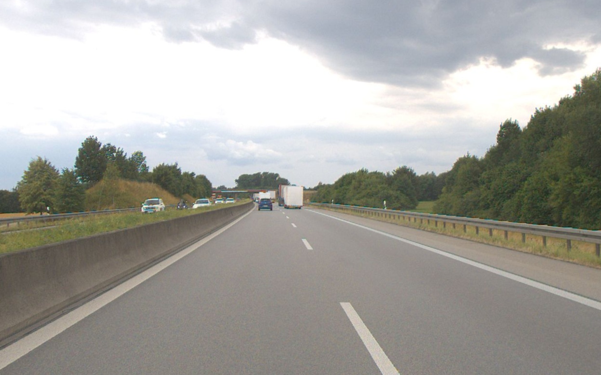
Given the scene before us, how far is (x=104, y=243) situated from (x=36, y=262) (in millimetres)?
3984

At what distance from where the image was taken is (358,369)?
22.5 ft

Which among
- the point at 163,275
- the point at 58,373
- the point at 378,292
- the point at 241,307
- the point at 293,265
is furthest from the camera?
the point at 293,265

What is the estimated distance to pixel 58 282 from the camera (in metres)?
10.8

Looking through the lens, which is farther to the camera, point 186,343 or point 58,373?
point 186,343

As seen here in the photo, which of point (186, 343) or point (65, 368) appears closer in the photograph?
point (65, 368)

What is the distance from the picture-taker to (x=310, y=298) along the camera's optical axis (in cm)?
1181

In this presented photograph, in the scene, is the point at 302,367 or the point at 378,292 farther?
the point at 378,292

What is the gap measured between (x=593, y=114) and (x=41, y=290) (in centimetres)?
6718

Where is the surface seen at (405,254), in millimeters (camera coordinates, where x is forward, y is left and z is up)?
(20866, -2798, -1712)

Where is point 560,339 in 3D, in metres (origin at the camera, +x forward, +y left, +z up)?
(8.48, -2.82, -1.57)

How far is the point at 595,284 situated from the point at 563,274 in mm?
1684

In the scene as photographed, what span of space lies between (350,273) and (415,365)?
849 cm

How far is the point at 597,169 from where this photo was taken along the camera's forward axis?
7231 cm

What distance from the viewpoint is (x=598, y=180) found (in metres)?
71.2

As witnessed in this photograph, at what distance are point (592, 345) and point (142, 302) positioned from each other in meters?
6.12

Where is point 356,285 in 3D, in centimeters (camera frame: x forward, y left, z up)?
(1349, -98, -163)

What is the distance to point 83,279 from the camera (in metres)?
12.1

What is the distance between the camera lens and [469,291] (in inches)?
506

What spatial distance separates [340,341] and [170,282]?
6346mm

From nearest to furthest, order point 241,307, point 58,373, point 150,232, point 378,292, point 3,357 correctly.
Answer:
point 58,373, point 3,357, point 241,307, point 378,292, point 150,232

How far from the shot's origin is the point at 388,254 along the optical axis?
20.8 meters

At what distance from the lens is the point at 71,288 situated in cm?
1127
